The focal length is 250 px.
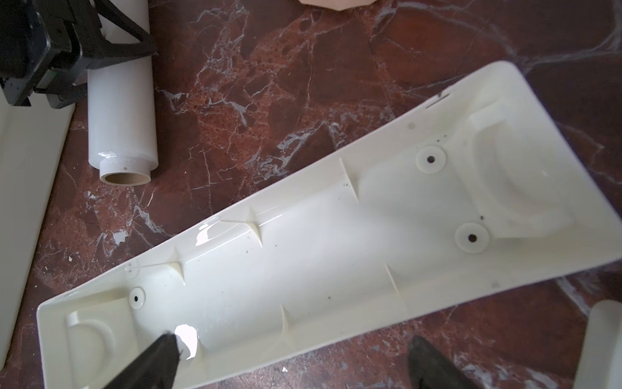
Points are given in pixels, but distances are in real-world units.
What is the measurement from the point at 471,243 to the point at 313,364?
138mm

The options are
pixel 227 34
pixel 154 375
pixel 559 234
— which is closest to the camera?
pixel 154 375

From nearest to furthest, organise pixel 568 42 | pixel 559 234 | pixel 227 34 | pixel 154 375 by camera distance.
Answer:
pixel 154 375, pixel 559 234, pixel 568 42, pixel 227 34

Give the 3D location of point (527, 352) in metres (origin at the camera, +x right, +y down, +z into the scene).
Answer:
(0.130, 0.090, 0.161)

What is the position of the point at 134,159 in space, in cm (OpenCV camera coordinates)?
(-16.0, -3.0, 21.2)

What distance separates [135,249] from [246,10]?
0.25 m

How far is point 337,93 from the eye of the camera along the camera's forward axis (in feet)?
0.70

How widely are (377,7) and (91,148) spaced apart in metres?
0.27

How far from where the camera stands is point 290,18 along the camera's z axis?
23.3 cm

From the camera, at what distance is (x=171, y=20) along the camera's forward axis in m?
0.27

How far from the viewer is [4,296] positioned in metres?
0.25

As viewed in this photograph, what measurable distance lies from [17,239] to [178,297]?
218 mm

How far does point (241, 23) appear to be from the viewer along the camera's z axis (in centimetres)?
24.6

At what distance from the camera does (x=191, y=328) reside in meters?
0.21

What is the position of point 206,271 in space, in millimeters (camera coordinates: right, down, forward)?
(-95, 65, 216)

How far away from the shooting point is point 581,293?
16.0 centimetres

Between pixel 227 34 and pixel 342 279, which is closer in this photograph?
pixel 342 279

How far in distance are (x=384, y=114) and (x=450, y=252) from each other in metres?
0.10

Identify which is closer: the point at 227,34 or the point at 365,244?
the point at 365,244

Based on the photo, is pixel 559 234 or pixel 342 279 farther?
pixel 342 279

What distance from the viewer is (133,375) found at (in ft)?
0.22

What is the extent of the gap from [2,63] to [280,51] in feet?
0.66

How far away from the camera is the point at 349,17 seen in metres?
0.22
